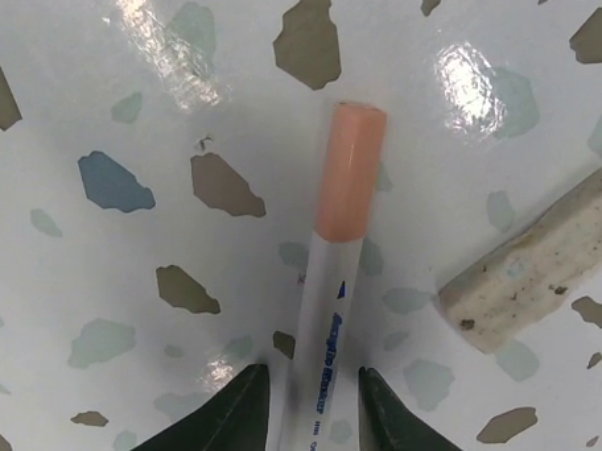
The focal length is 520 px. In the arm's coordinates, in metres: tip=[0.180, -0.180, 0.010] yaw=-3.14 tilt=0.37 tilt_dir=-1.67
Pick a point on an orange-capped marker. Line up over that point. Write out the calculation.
Orange-capped marker: at (335, 253)
Spot straight below the gripper: (312, 375)
Gap right in the picture ≈ 0.006 m
Gap up in the picture ≈ 0.040 m
Picture right, in the arm's axes = (cos(yaw), sin(yaw)) = (cos(-3.14), sin(-3.14)) = (-1.000, -0.002)
Picture up, in the arm's axes = (-sin(yaw), cos(yaw)) = (0.002, -1.000)
Move = gap right × picture right + gap up × picture up = 0.006 × (-1.000, -0.002) + 0.040 × (0.002, -1.000) = (-0.006, -0.040) m
New position = tip + move = (0.180, -0.180) + (-0.006, -0.040) = (0.174, -0.220) m
Distance to move = √((-0.006)² + (-0.040)²) = 0.040 m
Lined up to begin with (within 0.02 m)? 0.040 ≥ 0.02, so no
